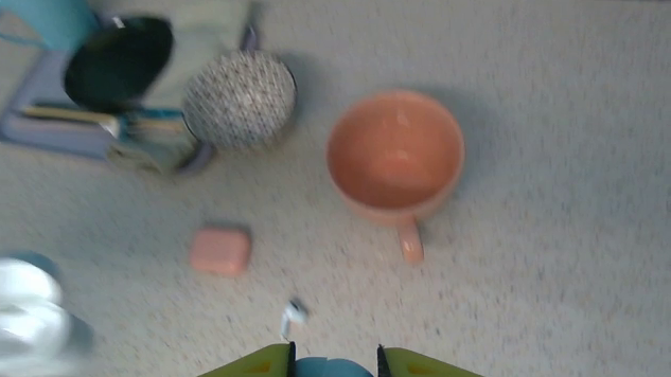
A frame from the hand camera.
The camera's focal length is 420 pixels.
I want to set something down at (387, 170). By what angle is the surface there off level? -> Approx. 8°.
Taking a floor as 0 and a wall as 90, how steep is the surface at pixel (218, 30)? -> Approx. 4°.
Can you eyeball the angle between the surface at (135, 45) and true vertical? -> Approx. 87°.
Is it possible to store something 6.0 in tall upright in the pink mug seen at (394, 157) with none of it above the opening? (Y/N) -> N.
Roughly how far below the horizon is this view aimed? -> Approx. 62°.
